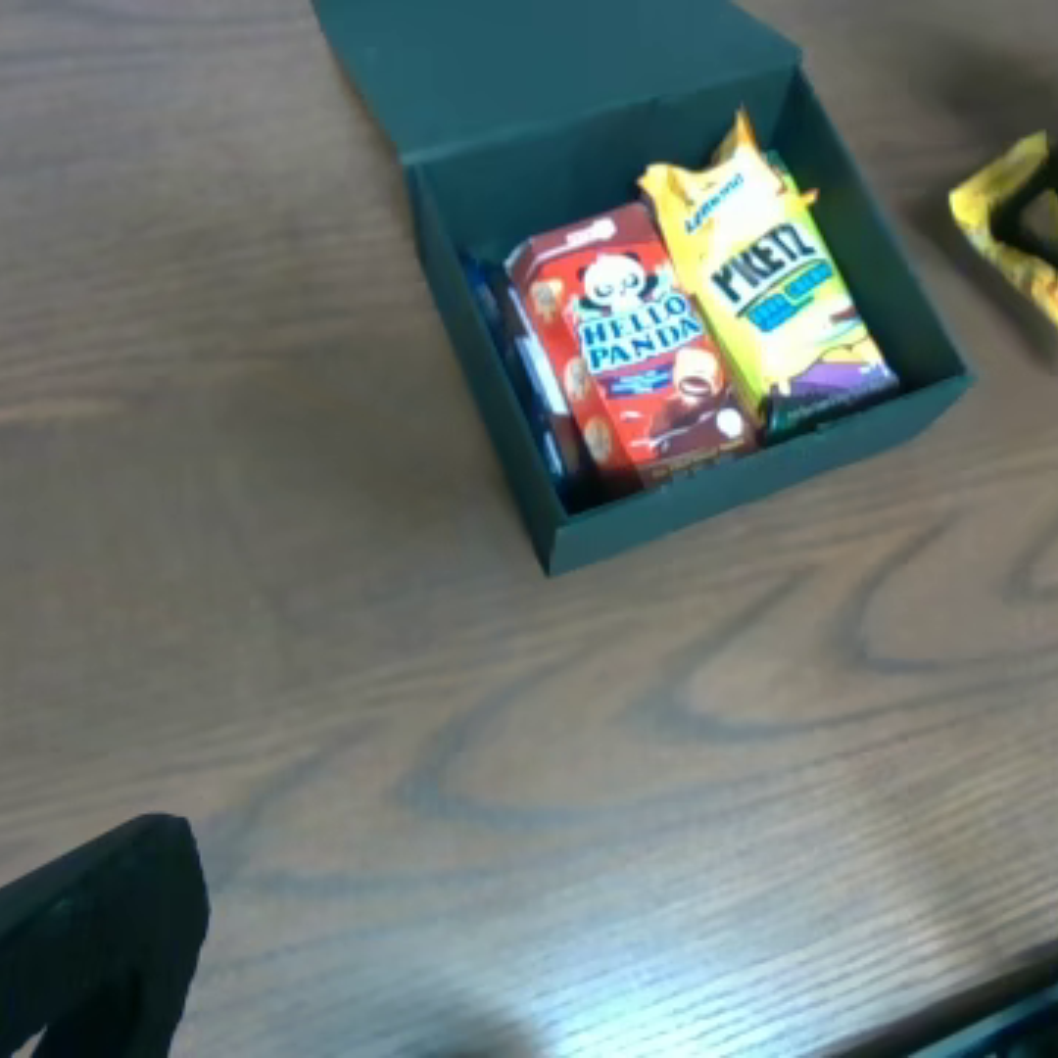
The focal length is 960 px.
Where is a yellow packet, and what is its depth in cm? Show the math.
Pixel: (753, 263)
Opposite edges: (702, 304), (828, 246)
Apparent span = √((828 - 702)² + (304 - 246)²) = 139 px
Real span ≈ 7.2 cm
Depth = focal length × real span / apparent span = 960 × 7.2 / 139 = 49.7 cm
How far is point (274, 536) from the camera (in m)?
0.441
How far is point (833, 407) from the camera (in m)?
0.454
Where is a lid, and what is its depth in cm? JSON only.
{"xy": [471, 72], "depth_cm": 45.1}
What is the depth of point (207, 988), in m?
0.384
